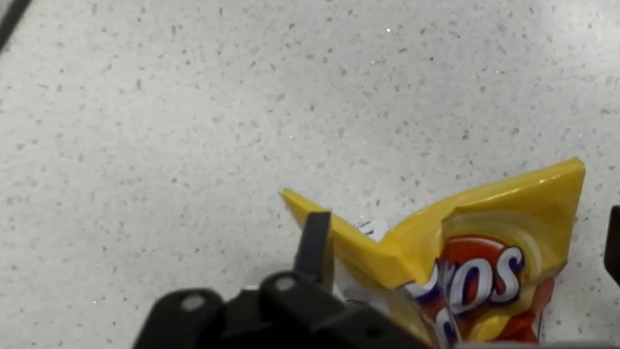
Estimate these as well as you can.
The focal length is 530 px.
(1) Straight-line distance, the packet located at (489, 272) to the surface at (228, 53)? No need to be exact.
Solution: Just about 14 cm.
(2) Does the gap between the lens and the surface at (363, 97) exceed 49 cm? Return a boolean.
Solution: false
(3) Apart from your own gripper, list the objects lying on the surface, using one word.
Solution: Packet
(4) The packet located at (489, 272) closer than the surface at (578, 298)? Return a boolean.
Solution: true
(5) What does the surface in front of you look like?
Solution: Pale grey with dark speckles
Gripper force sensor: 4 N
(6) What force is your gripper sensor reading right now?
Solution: 4 N
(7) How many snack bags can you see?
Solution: I can see one snack bag.
